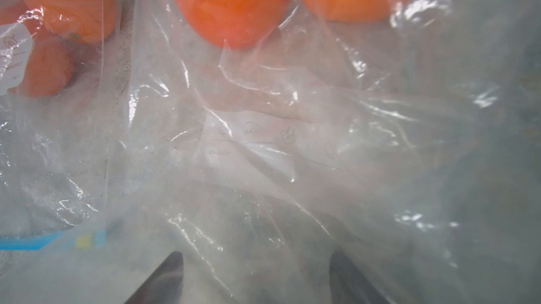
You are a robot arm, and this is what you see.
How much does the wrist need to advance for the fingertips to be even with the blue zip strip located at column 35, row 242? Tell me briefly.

Approx. 6.7 centimetres.

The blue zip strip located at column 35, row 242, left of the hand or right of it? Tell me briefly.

Left, I think.

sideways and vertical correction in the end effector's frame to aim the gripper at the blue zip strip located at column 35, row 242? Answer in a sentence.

It's 21.2 centimetres left and 8.0 centimetres down.

